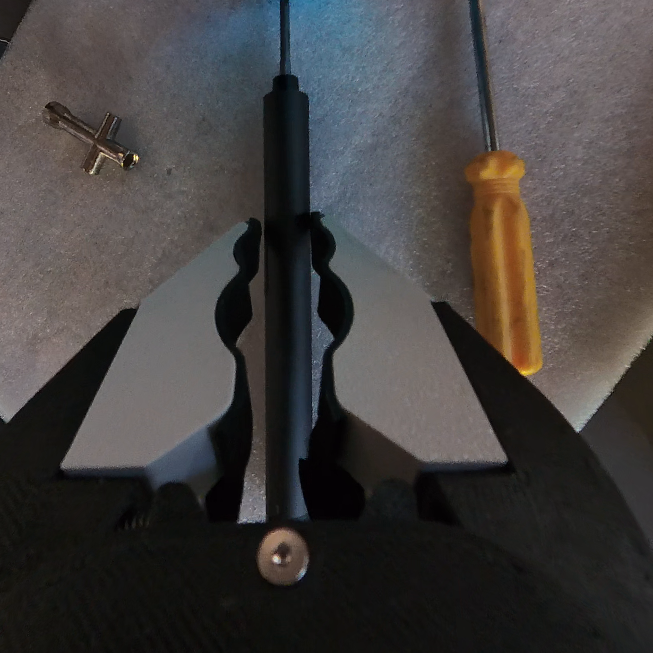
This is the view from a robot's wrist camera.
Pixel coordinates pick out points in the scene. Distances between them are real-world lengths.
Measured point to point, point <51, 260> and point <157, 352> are 0.135m apart.
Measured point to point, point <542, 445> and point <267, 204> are 0.104m apart.
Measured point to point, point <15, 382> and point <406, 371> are 0.187m apart.
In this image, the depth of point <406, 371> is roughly 0.083m.
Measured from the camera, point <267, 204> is 0.140m away.
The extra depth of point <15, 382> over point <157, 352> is 0.105m.
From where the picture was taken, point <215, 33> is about 0.153m away.
